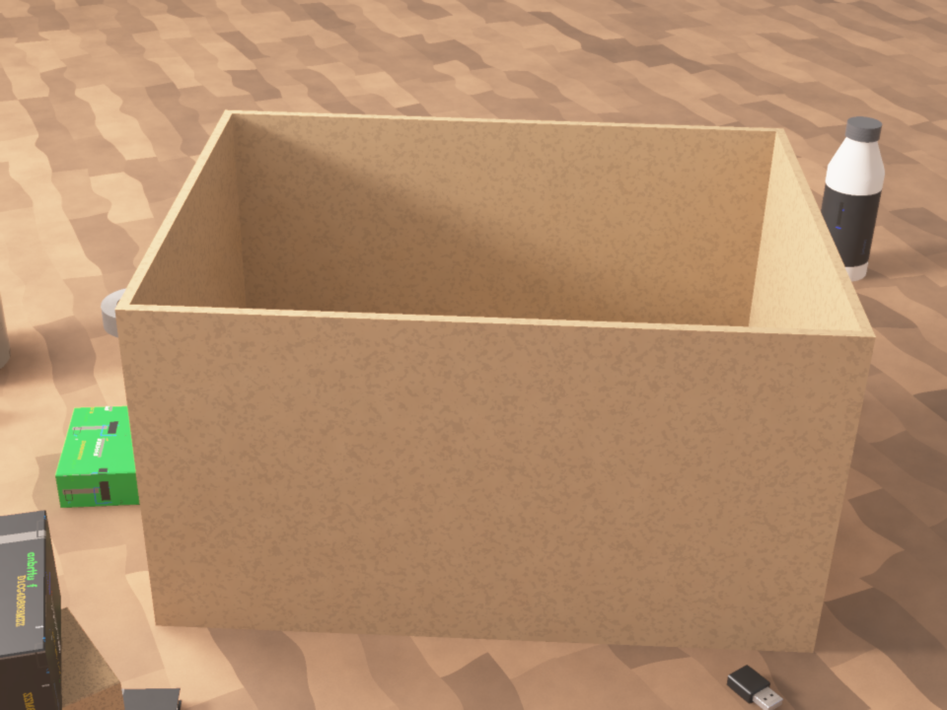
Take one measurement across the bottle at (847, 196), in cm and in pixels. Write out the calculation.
Physical size ~ 4.9 cm
Opposite edges: (824, 192), (879, 202)
Apparent size = sqrt((879 - 824)**2 + (202 - 192)**2) = 56 px
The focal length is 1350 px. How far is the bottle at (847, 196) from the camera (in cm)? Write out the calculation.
Distance = focal length * physical size / apparent size = 1350 * 4.9 / 56 = 118.1 cm
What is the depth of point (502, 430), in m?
0.746
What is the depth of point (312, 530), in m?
0.786
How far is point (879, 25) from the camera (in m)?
1.942
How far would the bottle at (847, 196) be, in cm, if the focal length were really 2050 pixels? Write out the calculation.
Distance = focal length * physical size / apparent size = 2050 * 4.9 / 56 = 179.4 cm
